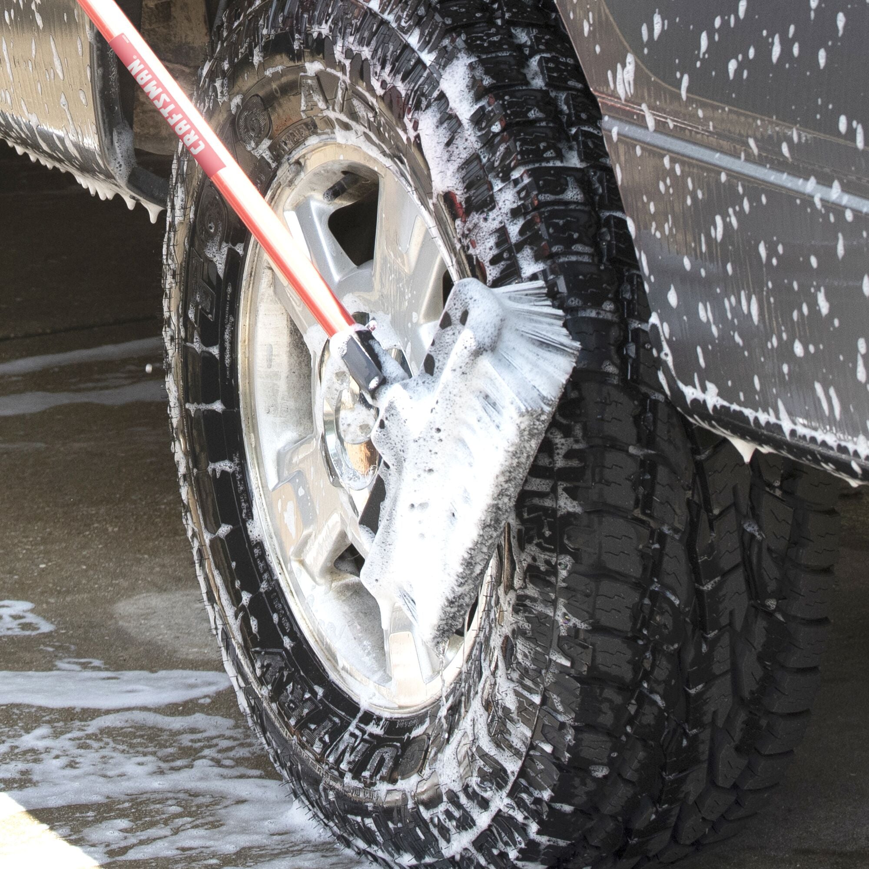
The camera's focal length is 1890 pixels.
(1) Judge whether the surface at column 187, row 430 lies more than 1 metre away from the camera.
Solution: yes
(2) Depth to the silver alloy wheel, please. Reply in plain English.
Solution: That's 1.61 metres.
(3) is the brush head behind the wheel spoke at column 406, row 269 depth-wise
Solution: no
